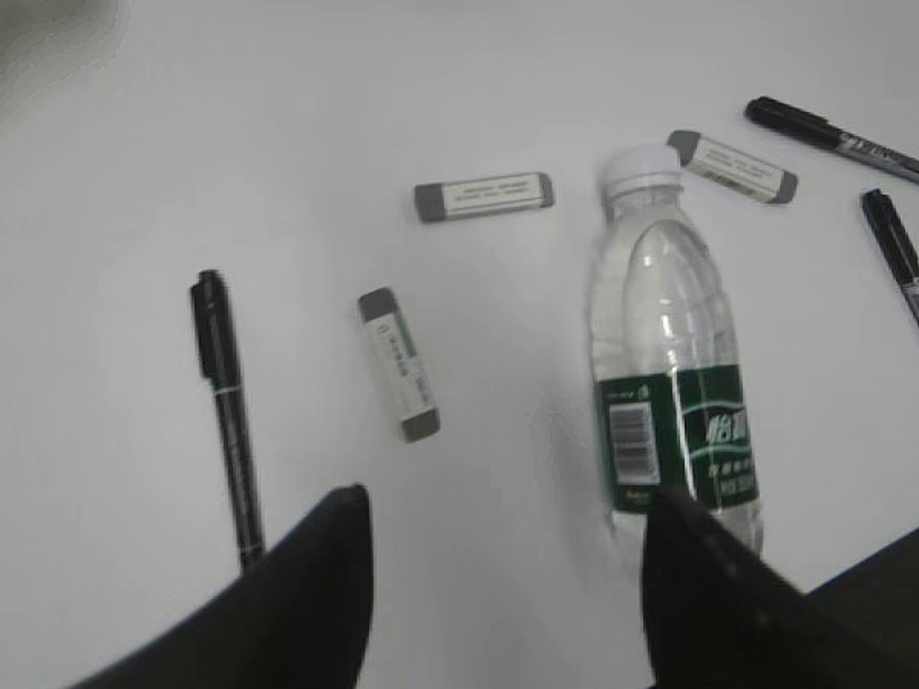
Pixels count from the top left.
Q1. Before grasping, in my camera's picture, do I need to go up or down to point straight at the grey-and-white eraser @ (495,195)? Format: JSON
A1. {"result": "up"}

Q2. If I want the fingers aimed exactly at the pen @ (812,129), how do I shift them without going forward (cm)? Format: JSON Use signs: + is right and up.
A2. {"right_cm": 15.1, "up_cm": 3.9}

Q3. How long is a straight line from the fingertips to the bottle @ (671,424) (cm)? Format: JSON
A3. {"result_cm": 18.0}

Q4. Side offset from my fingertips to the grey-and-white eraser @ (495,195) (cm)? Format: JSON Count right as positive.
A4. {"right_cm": -0.2}

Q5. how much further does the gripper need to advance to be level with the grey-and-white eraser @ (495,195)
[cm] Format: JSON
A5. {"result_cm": 23.5}

